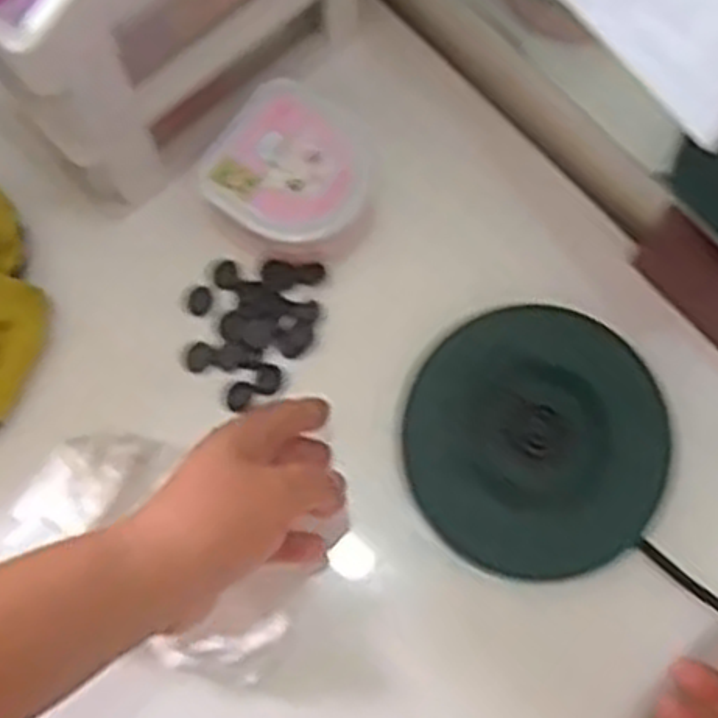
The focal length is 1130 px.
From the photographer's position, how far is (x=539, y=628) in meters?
0.596

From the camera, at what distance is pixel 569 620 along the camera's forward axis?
595mm

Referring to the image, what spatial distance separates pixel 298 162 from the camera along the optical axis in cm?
59.4

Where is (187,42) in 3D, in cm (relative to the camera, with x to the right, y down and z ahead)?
(-8.9, -16.5, 57.2)

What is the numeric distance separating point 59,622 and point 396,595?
21.6 cm

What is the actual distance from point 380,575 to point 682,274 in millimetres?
227

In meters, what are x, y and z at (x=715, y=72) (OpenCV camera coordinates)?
(0.123, -0.099, 0.381)

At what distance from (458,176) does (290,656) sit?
0.918 ft

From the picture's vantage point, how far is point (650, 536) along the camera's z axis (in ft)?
1.963

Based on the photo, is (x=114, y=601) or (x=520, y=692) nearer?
(x=114, y=601)

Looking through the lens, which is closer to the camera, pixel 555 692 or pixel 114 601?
pixel 114 601

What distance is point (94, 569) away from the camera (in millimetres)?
444

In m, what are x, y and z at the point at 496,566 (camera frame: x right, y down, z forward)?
(0.071, 0.105, 0.602)

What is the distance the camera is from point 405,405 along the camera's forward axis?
613 mm

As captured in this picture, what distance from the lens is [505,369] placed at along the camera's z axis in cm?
60.8

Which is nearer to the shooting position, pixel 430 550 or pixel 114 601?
pixel 114 601

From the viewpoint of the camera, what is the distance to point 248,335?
2.046 ft

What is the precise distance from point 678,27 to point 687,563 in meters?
0.307

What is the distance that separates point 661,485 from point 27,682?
33.1cm

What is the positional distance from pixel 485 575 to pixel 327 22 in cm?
32.6

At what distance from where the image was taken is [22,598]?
0.432 meters
